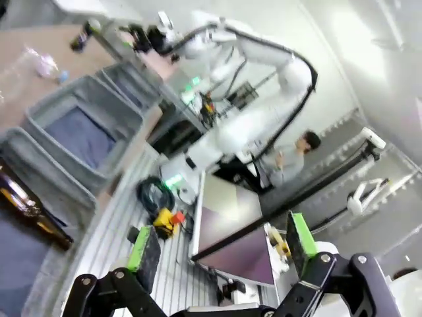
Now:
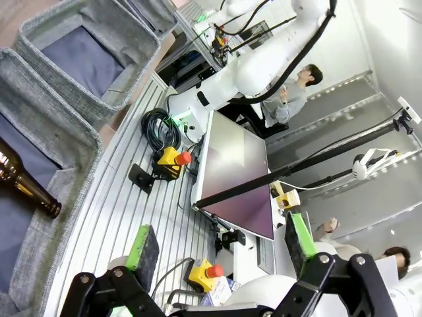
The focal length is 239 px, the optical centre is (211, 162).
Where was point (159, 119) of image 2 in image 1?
[152, 184]
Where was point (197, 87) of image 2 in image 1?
[185, 153]
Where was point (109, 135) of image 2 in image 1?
[105, 200]
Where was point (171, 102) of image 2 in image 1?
[162, 169]
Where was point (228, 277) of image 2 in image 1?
out of view
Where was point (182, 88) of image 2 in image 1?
[178, 155]
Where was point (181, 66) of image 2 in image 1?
[175, 135]
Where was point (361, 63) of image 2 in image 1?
[347, 103]
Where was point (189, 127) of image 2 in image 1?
[181, 190]
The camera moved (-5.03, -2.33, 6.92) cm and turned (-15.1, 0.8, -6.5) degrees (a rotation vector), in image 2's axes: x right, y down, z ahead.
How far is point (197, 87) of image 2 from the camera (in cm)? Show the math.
Match in image 1: (185, 153)
Lens distortion: small
Corrected for the turn = (185, 153) rotated by (15.1, -0.8, 6.5) degrees = (185, 85)
Disparity in x = 185 − 197 = -12 px
Pixels from centre = 185 − 211 = -26 px
Depth = (focal length × move right − pixels from centre × move ahead) / disparity = (239 × (-5.03) − (-26) × 6.92) / (-12) = (-1202.17 − (-179.92)) / (-12) = -1022.25 / (-12) = 85.2 cm
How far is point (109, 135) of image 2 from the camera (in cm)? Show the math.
Match in image 1: (105, 200)
Lens distortion: too large to triangulate
Depth by eye ≈ 44.2 cm
